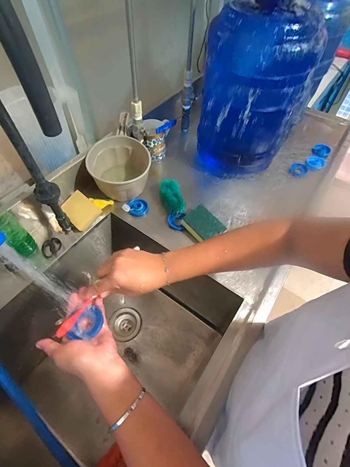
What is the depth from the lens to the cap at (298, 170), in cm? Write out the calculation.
Edges: (288, 170), (307, 170)
Real size across the line of sight ≈ 6.3 cm
Apparent size = 307 − 288 = 19 px
Focal length ≈ 240 px
Distance from the camera = focal length × real size ÷ apparent size = 240 × 6.3 ÷ 19 = 79.6 cm
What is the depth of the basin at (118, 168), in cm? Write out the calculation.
Edges: (117, 135), (117, 201)
Real size across the line of sight ≈ 19.0 cm
Apparent size = 201 − 135 = 66 px
Distance from the camera = focal length × real size ÷ apparent size = 240 × 19.0 ÷ 66 = 69.1 cm
